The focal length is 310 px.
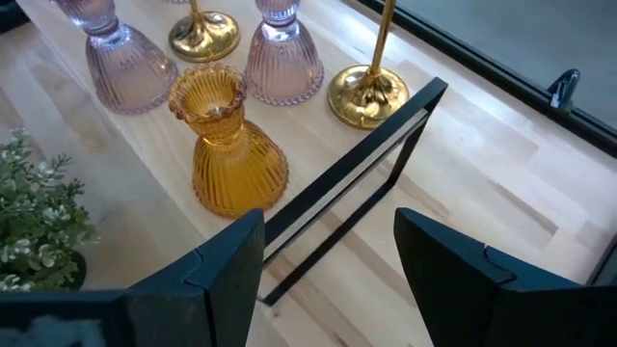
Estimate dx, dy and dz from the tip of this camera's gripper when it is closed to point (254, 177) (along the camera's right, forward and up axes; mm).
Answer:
(-44, 91, 15)

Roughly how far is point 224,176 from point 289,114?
0.088m

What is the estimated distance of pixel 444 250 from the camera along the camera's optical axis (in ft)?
0.252

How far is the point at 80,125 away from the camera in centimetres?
43.2

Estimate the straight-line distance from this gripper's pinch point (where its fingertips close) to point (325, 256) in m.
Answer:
0.251

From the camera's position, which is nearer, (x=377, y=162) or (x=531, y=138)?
(x=377, y=162)

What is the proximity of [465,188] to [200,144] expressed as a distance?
326 millimetres

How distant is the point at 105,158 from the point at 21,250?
0.740 ft

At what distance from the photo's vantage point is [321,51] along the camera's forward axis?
0.951ft

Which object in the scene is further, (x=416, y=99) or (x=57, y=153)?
(x=57, y=153)

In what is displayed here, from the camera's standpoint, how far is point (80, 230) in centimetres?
24.2

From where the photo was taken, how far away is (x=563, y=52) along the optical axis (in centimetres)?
135.0

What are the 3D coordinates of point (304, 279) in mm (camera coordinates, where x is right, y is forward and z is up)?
(-3, 337, -115)

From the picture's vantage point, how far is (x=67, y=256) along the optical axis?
24.0 centimetres

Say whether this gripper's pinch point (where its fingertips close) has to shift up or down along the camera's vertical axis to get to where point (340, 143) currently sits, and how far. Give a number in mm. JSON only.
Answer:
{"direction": "up", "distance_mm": 41}

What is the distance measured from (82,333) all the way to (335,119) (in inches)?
9.15

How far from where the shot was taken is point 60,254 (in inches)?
9.00

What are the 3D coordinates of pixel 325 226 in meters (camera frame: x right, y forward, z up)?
(0.021, 0.365, -0.062)

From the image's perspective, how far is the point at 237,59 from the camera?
285mm

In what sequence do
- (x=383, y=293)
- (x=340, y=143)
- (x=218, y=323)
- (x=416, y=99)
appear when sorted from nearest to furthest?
(x=218, y=323), (x=416, y=99), (x=340, y=143), (x=383, y=293)

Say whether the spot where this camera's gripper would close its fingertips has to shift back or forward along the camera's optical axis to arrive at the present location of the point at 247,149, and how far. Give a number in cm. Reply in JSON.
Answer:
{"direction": "forward", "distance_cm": 8.0}

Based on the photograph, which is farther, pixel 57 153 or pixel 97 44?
pixel 57 153

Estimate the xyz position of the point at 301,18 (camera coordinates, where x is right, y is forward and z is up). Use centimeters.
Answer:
(-1.0, 53.5, 26.4)

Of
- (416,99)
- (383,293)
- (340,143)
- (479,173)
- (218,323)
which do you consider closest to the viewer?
(218,323)

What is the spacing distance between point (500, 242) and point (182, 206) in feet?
1.115

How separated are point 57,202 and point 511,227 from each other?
1.478ft

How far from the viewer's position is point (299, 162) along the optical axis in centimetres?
23.6
